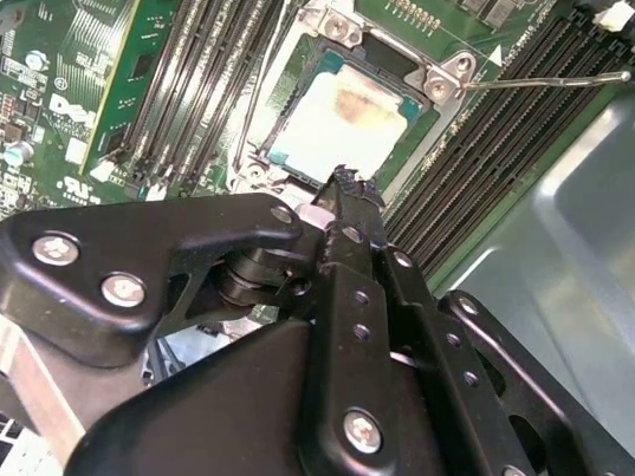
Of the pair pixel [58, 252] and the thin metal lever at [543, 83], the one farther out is the thin metal lever at [543, 83].
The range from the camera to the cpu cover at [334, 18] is 7 inches.
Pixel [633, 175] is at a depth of 7 inches.
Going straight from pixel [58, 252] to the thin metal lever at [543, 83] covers 7 inches.
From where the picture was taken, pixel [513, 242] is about 8 inches away.
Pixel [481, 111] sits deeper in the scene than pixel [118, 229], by 5 inches.
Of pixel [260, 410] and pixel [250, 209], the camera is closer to pixel [260, 410].
